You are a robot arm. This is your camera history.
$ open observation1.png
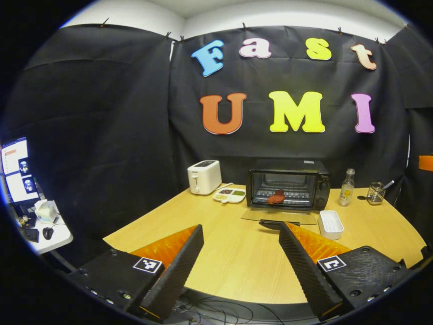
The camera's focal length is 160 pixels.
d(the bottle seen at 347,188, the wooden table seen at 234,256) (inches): 20.7
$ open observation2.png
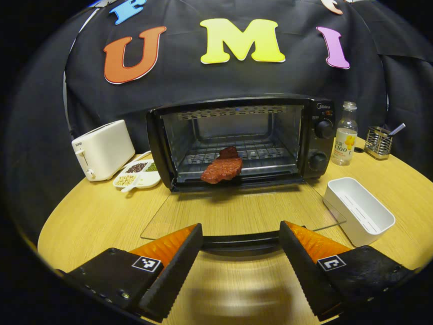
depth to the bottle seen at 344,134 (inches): 11.2
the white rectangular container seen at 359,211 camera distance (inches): 7.0
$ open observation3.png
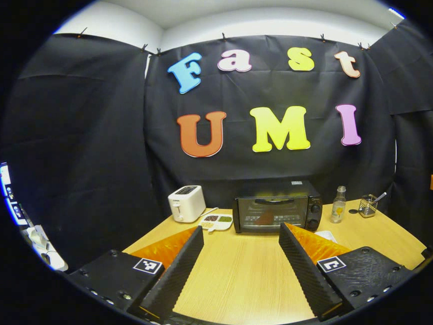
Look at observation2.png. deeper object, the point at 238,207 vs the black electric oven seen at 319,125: point at 238,207
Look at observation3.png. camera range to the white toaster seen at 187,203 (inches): 27.5
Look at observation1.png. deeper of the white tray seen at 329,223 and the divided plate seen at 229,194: divided plate
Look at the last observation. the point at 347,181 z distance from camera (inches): 28.3
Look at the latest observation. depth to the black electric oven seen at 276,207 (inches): 20.3
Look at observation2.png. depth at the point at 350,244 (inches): 5.3
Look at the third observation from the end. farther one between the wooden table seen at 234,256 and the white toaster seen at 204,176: white toaster
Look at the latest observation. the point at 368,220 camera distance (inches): 15.8
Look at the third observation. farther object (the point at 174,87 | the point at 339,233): point at 174,87
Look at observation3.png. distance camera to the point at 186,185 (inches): 37.9
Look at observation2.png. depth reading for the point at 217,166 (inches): 10.8
